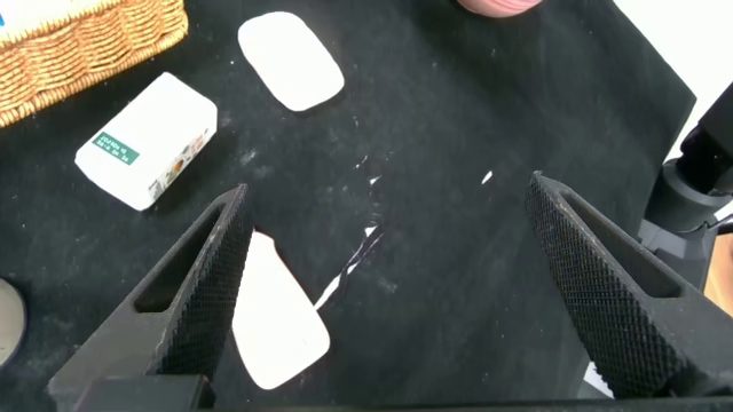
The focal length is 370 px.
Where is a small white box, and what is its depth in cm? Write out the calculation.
Position in the image: (143, 148)
Edges: (104, 189), (193, 90)
Size in pixels = √((193 − 104)² + (189 − 90)²) = 133 px
Actual size ≈ 8.3 cm
Depth = focal length × actual size / size in pixels = 370 × 8.3 / 133 = 23.1 cm
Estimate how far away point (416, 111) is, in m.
0.37
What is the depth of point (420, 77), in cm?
38.5
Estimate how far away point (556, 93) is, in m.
0.47
